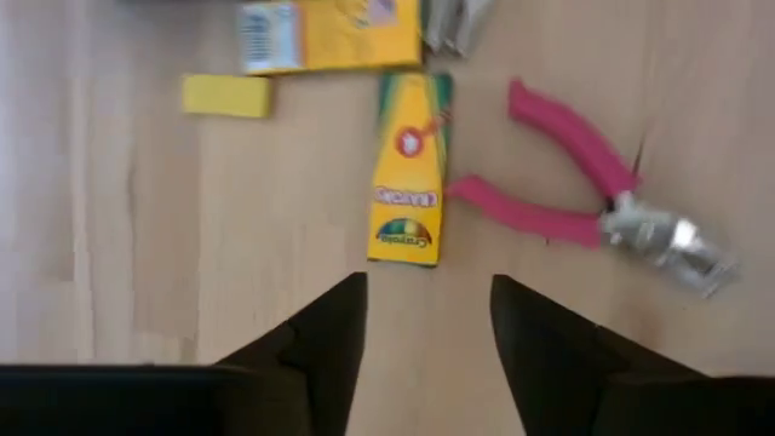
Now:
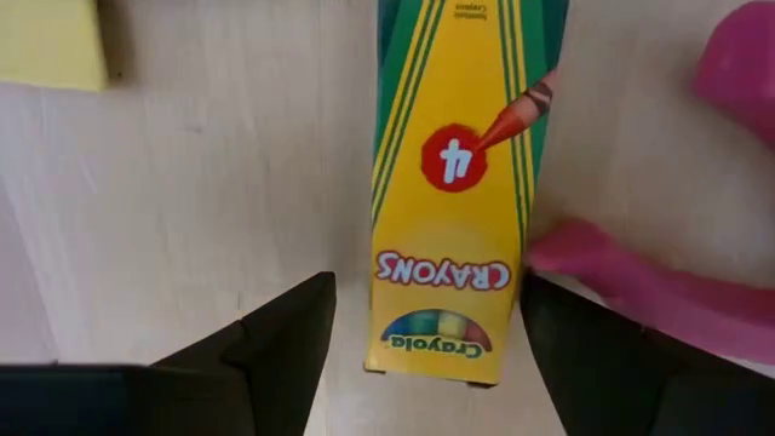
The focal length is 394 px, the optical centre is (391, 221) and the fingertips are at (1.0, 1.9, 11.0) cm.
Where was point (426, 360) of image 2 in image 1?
[399, 250]
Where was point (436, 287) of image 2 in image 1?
[403, 205]
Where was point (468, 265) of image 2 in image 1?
[417, 193]
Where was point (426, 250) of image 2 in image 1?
[398, 185]
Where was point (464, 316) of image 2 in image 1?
[417, 222]
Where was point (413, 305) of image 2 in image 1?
[392, 216]
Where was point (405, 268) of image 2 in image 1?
[387, 195]
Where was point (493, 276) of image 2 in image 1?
[430, 199]
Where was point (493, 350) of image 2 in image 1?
[432, 243]
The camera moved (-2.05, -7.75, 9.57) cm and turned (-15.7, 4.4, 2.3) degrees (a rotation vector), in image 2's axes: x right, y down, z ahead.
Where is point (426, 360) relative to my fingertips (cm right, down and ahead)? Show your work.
Match in image 1: (399, 250)
Lens distortion: small
With the camera's turn undone = (399, 250) rotated by (15.7, -4.4, -2.3) degrees = (367, 141)
Parallax in y = 141 - 360 = -219 px
Pixels from centre = 141 - 221 = -80 px
Depth = (focal length * move down - pixels from centre * move ahead) / parallax = (394 * (-7.75) - (-80) * 9.57) / (-219) = (-3053.5 - (-765.6)) / (-219) = -2287.9 / (-219) = 10.4 cm
Right of the camera = (x - centre x) * depth / focal length = (426 - 391) * 10.4 / 394 = 0.9 cm
Down from the camera = (y - centre y) * depth / focal length = (360 - 221) * 10.4 / 394 = 3.7 cm
From the fingertips = (right, down, depth) - fingertips = (0.9, 3.7, 10.4) - (1.0, 1.9, 11.0) = (-0.1, 1.8, -0.6) cm
Between the fingers? maybe
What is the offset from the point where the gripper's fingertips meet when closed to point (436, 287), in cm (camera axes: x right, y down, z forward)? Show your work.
Match in image 1: (403, 205)
Lens distortion: small
With the camera's turn undone = (403, 205) rotated by (15.7, -4.4, -2.3) degrees = (369, 93)
Parallax in y = 93 - 287 = -194 px
Pixels from centre = 93 - 221 = -128 px
Depth = (focal length * move down - pixels from centre * move ahead) / parallax = (394 * (-7.75) - (-128) * 9.57) / (-194) = (-3053.5 - (-1224.96)) / (-194) = -1828.54 / (-194) = 9.4 cm
Right of the camera = (x - centre x) * depth / focal length = (436 - 391) * 9.4 / 394 = 1.1 cm
Down from the camera = (y - centre y) * depth / focal length = (287 - 221) * 9.4 / 394 = 1.6 cm
From the fingertips = (right, down, depth) - fingertips = (1.1, 1.6, 9.4) - (1.0, 1.9, 11.0) = (0.1, -0.3, -1.6) cm
Between the fingers? yes
